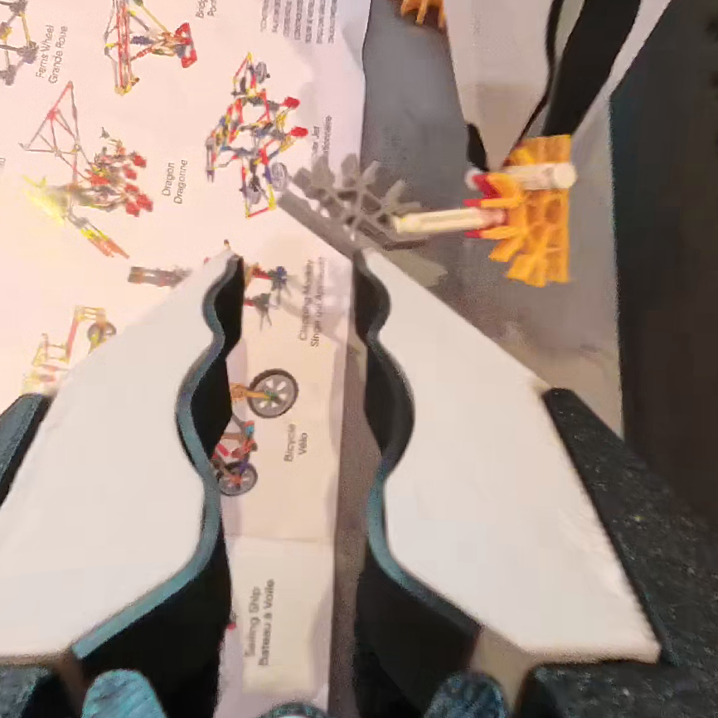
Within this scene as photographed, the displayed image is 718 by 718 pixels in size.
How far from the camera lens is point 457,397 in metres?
0.095

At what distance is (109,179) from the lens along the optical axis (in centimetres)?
18.3

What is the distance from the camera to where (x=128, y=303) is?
0.178 m

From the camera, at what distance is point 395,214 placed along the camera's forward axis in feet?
0.529

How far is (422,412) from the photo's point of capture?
0.092m

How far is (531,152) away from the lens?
16.7 centimetres
